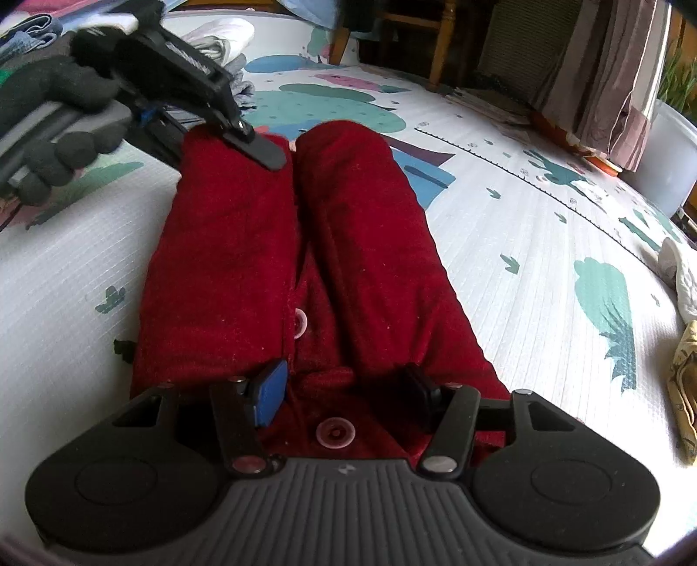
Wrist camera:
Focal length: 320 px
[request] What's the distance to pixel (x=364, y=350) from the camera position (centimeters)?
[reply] 13.6 cm
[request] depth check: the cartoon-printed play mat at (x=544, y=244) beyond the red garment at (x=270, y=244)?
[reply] yes
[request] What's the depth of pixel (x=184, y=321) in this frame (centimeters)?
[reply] 11.4 cm
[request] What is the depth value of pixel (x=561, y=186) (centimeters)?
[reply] 46.0 cm
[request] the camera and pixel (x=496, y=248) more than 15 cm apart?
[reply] yes
